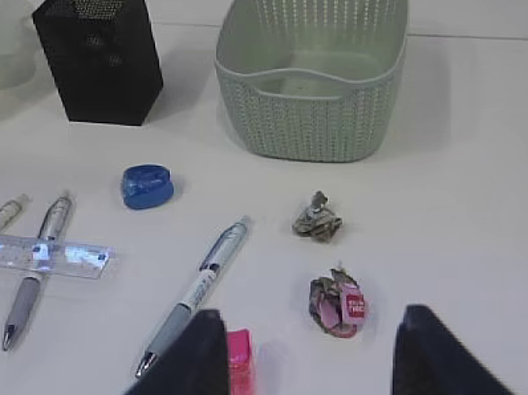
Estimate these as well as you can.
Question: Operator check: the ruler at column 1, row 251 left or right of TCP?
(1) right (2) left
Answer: 2

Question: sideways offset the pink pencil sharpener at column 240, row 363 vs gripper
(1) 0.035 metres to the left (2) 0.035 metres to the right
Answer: 1

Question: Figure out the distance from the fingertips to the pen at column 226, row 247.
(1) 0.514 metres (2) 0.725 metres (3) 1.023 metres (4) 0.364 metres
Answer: 4

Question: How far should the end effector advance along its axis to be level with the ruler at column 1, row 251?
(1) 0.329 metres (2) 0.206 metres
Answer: 1

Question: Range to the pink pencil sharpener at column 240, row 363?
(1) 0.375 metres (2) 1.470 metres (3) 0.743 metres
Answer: 1

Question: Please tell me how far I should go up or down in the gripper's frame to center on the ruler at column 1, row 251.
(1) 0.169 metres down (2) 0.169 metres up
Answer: 1

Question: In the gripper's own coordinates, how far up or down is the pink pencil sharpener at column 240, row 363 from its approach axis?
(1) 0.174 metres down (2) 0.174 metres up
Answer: 1

